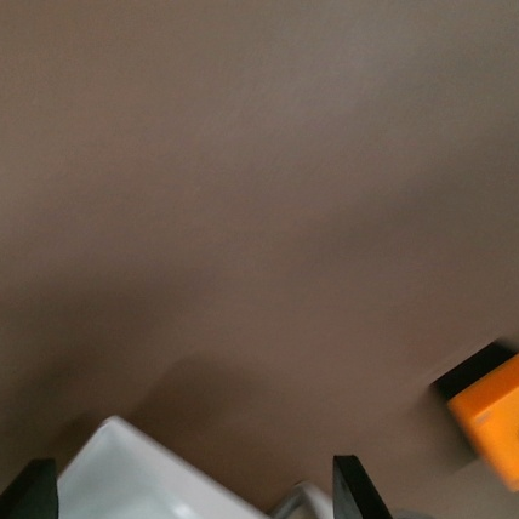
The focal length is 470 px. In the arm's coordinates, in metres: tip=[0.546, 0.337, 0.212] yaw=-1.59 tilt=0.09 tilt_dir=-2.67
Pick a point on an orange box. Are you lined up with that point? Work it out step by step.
Orange box: at (515, 403)
Going straight down, the gripper lands at: (197, 315)
Offset right in the picture ≈ 0.235 m
Offset up in the picture ≈ -0.061 m
Picture right, in the arm's axes = (cos(yaw), sin(yaw)) = (cos(-1.59), sin(-1.59)) = (-0.019, -1.000)
Picture up, in the arm's axes = (-sin(yaw), cos(yaw)) = (1.000, -0.019)
Move = offset right * picture right + offset up * picture up = 0.235 * (-0.019, -1.000) + (-0.061) * (1.000, -0.019) = (-0.065, -0.234) m
New position = tip + move = (0.546, 0.337) + (-0.065, -0.234) = (0.481, 0.103) m
Distance to move = sqrt((-0.065)^2 + (-0.234)^2) = 0.243 m
Lined up (within 0.02 m)? 0.243 >= 0.02, so no
